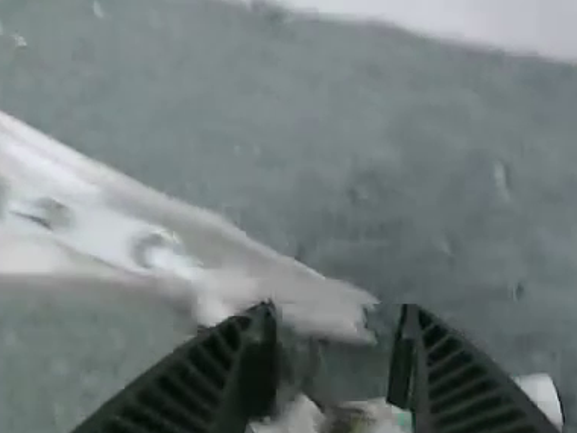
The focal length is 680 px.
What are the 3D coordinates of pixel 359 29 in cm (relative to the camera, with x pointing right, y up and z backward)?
(4.9, 12.9, -46.5)

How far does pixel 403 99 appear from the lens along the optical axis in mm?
408

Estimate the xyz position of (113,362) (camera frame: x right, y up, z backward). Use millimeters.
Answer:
(-81, -67, -328)

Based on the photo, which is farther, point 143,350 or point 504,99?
point 504,99

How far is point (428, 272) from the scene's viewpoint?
0.324 metres

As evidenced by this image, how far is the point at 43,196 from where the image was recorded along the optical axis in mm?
151

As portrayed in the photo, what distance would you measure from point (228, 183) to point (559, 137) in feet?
0.607

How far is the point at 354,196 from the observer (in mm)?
364

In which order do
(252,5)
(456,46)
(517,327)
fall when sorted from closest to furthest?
(517,327) → (456,46) → (252,5)

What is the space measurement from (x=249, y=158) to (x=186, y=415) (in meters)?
0.307

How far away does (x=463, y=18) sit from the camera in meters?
0.445

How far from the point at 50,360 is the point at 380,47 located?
0.893ft

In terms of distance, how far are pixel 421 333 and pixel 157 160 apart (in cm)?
31.9

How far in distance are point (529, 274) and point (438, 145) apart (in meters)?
0.097

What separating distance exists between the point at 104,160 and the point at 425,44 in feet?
0.711

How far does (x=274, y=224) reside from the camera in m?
0.362

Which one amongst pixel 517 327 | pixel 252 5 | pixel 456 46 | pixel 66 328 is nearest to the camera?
pixel 517 327

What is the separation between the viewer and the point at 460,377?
10.0cm

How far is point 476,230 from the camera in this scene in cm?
33.4

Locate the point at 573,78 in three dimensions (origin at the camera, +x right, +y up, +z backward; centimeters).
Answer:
(16.9, 8.2, -39.5)

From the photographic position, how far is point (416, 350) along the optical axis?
107 mm

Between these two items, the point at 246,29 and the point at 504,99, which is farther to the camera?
the point at 246,29

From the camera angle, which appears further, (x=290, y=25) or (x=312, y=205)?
(x=290, y=25)
